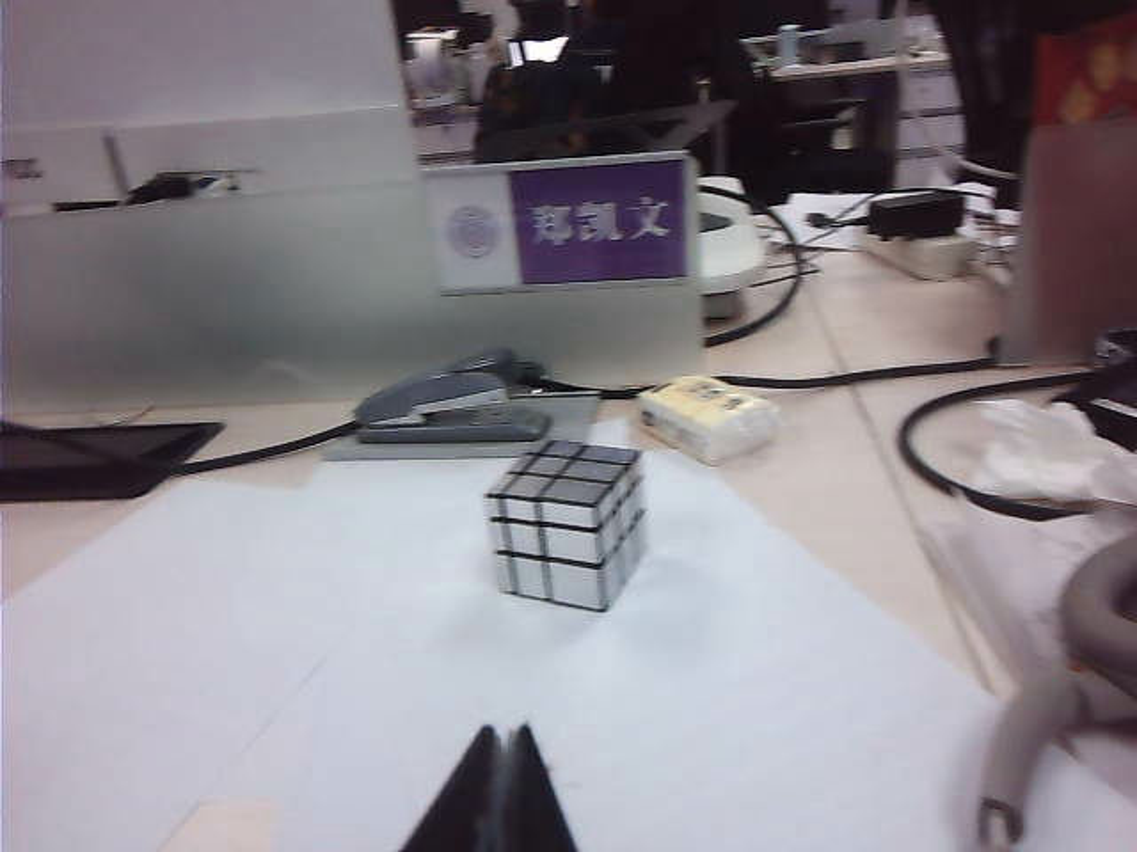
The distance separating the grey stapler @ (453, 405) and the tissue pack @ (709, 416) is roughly 6.9 inches.
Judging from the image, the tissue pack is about 3.1 inches long.
